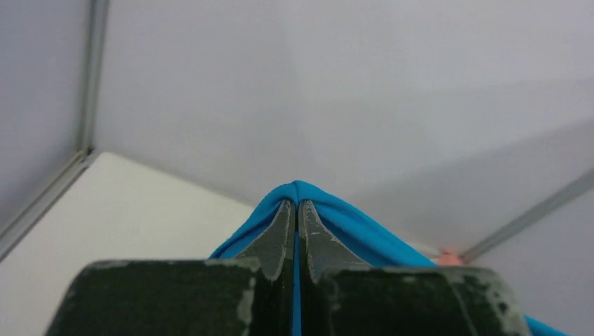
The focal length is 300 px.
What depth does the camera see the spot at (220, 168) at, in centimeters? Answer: Somewhere near 81.6 centimeters.
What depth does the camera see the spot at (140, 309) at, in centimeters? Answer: Somewhere near 3.0 centimeters.
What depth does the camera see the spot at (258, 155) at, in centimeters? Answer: Somewhere near 78.7 centimeters.
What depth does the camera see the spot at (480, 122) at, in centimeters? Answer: Somewhere near 71.4 centimeters.
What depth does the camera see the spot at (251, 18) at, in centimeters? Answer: Somewhere near 58.0 centimeters.
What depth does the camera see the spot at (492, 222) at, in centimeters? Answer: Somewhere near 94.2 centimeters.
